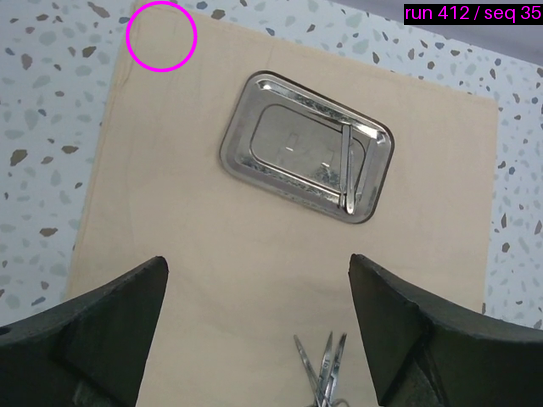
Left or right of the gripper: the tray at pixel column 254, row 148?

left

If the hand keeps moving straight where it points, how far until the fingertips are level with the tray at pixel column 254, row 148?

293 mm

